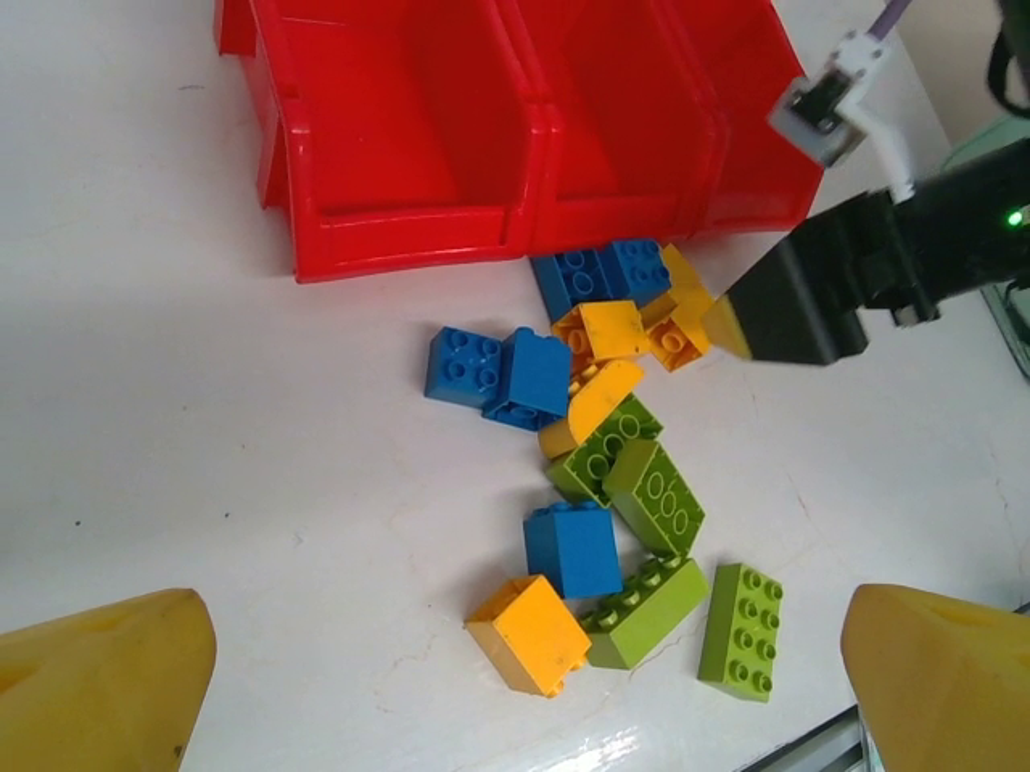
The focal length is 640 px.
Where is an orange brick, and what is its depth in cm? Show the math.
Location: (531, 632)
Edges: (495, 665), (571, 611)
Size in pixels = √((571 − 495)² + (665 − 611)²) = 93 px
Physical size ≈ 4.1 cm
Depth = focal length × physical size ÷ size in pixels = 640 × 4.1 ÷ 93 = 28.2 cm
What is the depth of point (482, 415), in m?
0.32
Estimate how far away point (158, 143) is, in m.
0.29
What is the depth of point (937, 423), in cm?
50.6
